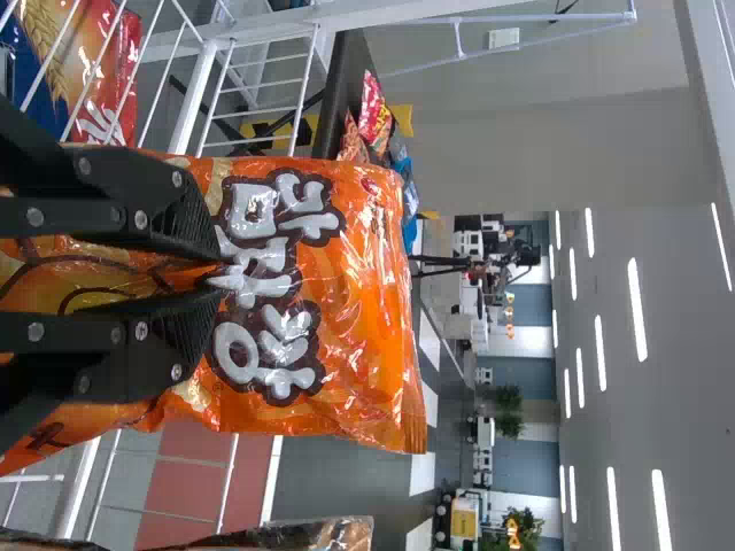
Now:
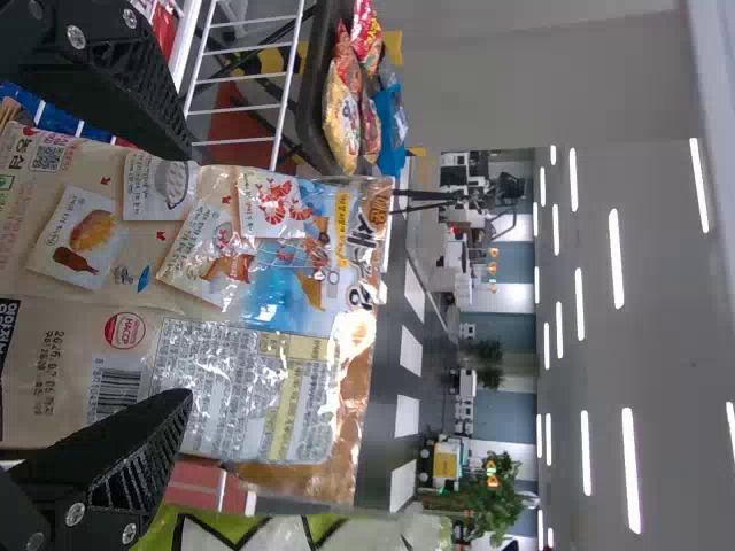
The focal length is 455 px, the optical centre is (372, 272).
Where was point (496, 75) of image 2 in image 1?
[508, 144]
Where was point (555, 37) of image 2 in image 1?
[567, 109]
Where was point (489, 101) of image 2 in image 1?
[502, 168]
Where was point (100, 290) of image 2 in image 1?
out of view
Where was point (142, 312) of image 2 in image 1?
out of view
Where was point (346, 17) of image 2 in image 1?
[354, 105]
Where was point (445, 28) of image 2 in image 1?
[454, 101]
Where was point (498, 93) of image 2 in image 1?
[511, 160]
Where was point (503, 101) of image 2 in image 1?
[516, 168]
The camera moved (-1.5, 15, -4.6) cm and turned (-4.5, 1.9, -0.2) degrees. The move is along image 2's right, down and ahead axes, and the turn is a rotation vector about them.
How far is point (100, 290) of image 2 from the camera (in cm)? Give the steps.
In image 1: out of view, so can't triangulate
Depth by eye ~ 18.2 cm
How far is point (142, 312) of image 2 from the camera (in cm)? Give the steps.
In image 1: out of view, so can't triangulate
Depth by eye ~ 18.3 cm
